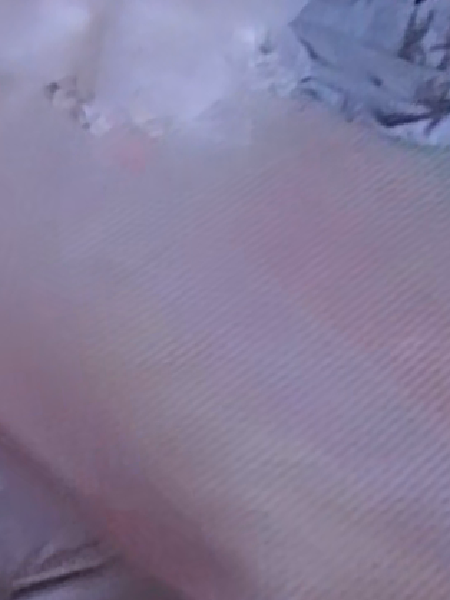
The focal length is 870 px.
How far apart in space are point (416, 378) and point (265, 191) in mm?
220

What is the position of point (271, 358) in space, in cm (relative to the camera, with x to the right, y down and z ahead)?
(3.6, 4.6, 67.4)

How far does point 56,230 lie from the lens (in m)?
0.747

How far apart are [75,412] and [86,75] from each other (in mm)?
322

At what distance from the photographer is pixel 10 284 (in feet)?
2.362

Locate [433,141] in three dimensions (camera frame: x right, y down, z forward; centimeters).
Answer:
(17.8, -13.2, 78.7)

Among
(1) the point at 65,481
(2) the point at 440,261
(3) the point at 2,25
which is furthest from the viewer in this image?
(3) the point at 2,25

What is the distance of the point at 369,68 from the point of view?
2.749ft

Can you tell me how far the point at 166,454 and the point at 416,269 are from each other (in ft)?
0.869

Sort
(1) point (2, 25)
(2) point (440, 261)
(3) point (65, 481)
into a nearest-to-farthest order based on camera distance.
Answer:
(3) point (65, 481), (2) point (440, 261), (1) point (2, 25)

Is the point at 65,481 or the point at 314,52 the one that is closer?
the point at 65,481

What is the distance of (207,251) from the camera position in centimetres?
73.6

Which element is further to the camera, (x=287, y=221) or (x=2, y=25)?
(x=2, y=25)

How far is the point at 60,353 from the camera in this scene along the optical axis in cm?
66.4

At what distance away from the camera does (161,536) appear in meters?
0.560

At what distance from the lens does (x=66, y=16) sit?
0.781 m

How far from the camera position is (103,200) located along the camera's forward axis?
0.765 metres

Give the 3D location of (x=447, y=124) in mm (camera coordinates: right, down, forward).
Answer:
(189, -145, 784)

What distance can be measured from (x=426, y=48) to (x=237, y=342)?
1.119 feet

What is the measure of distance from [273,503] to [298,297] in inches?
7.54

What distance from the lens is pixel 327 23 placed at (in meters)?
0.871

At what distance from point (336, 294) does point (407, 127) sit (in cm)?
17.7

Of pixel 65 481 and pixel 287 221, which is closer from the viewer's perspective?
pixel 65 481
